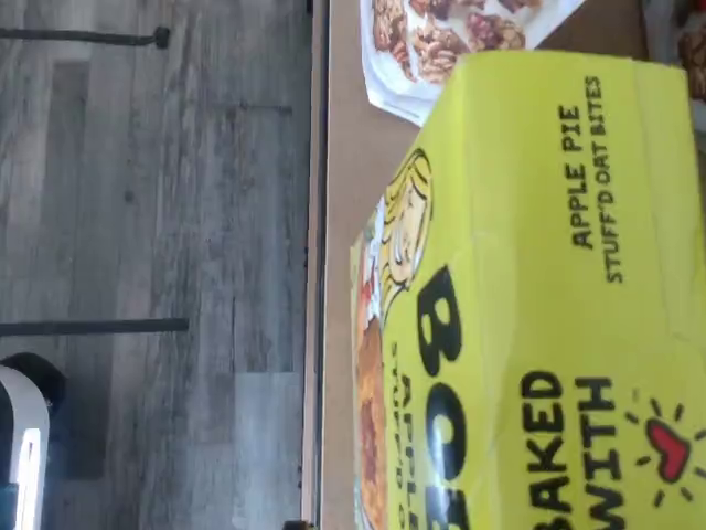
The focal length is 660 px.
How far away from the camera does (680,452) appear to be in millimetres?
114

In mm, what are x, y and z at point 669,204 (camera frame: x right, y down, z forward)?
(57, -13, 125)

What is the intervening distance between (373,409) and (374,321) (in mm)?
26

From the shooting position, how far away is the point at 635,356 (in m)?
0.12

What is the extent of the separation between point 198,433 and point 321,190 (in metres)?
0.73

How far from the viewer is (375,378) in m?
0.20

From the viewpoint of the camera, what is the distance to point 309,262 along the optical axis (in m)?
0.95

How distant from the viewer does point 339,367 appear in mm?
266

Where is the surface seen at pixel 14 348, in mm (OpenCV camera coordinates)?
(-495, 101, 955)

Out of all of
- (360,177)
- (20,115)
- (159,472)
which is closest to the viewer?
(360,177)

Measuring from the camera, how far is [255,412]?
96.9 centimetres

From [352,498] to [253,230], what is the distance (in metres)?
0.81

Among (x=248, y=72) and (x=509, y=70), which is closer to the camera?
(x=509, y=70)

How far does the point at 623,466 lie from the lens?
0.369 feet

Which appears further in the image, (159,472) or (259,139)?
(259,139)

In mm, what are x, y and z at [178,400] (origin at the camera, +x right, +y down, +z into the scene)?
(-265, 177, 960)

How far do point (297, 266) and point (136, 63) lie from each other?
42.0cm

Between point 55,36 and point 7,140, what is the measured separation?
189 mm

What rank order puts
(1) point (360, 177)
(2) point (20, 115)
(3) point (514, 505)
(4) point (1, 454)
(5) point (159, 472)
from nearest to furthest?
(3) point (514, 505) < (1) point (360, 177) < (4) point (1, 454) < (5) point (159, 472) < (2) point (20, 115)

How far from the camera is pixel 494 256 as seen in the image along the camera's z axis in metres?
0.12

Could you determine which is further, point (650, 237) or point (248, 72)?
point (248, 72)

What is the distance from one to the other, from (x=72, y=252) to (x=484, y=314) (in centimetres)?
98.7

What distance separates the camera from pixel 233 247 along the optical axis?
1.02 metres
